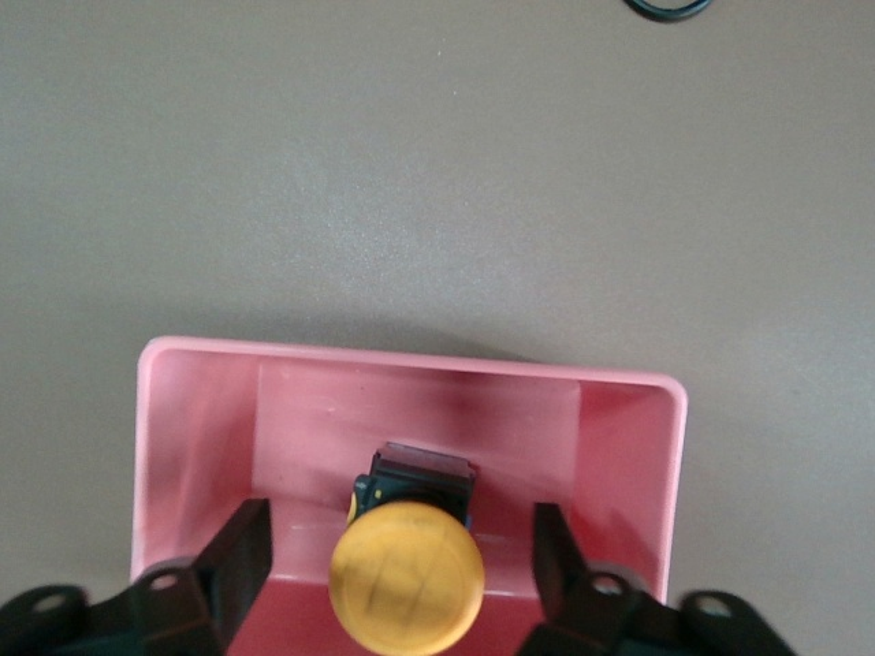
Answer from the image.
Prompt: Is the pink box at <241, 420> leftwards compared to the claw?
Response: yes

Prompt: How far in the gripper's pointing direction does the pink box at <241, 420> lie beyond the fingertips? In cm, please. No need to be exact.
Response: Around 3 centimeters forward.

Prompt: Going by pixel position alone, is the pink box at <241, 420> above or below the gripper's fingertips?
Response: In the shot, the pink box at <241, 420> is above the gripper's fingertips.

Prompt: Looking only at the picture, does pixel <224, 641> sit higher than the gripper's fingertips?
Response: No.

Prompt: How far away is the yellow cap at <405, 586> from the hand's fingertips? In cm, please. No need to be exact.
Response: I estimate 4 centimeters.

